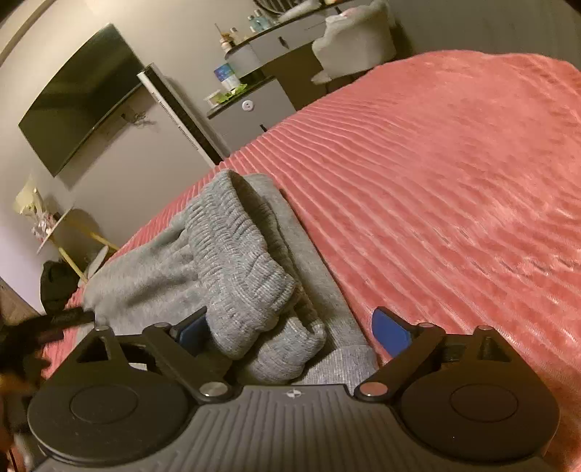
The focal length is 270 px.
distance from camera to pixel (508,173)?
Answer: 0.159 meters.
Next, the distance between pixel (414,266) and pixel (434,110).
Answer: 0.233 meters.
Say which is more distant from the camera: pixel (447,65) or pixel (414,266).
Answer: Pixel (447,65).
